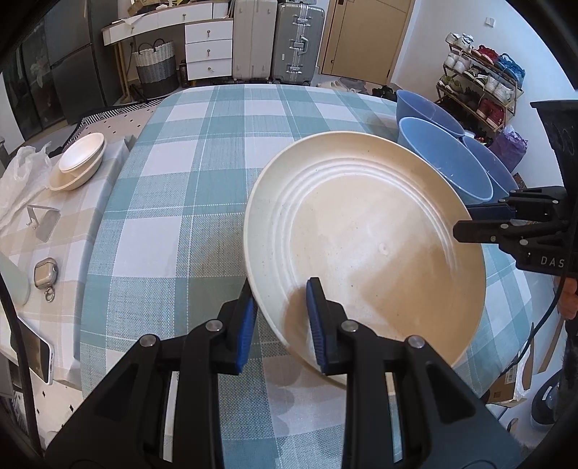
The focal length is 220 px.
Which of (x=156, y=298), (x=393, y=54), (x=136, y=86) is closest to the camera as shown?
(x=156, y=298)

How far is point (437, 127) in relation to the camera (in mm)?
328

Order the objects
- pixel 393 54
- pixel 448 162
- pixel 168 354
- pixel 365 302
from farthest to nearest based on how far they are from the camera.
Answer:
pixel 393 54 → pixel 448 162 → pixel 365 302 → pixel 168 354

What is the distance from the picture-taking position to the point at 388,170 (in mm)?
220

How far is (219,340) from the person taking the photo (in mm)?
72

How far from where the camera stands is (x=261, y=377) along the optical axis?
0.587ft

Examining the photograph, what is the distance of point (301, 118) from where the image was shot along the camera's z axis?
45.5 centimetres

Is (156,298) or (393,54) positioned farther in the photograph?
(393,54)

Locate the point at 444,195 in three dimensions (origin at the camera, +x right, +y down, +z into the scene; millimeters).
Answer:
(179, -34, 199)

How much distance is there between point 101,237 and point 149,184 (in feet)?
0.38

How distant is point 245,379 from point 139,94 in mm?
2502

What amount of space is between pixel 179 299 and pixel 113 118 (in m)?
2.18

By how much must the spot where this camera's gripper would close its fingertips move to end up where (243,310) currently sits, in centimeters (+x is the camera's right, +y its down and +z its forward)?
(-1.7, 0.1, -4.2)

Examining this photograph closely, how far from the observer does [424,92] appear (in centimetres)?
196.0

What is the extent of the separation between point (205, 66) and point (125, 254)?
2.05 metres

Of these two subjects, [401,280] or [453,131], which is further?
[453,131]

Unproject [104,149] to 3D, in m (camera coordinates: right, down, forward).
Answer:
(-0.490, -0.210, 0.429)

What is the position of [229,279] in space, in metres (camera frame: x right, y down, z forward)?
(-0.060, 0.060, 0.236)

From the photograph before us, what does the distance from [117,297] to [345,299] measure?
9.78 inches

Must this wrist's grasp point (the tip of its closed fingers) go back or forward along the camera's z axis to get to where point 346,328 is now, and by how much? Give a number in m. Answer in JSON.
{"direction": "back", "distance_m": 0.056}

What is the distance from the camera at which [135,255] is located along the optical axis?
234 millimetres

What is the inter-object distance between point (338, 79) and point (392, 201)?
2.79 m

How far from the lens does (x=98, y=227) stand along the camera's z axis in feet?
1.25

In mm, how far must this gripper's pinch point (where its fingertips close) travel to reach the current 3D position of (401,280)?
114

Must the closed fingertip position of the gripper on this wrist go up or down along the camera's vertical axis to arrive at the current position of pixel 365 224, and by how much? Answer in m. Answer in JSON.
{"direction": "up", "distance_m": 0.036}

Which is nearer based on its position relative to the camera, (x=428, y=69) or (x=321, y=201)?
(x=321, y=201)

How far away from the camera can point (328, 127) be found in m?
0.45
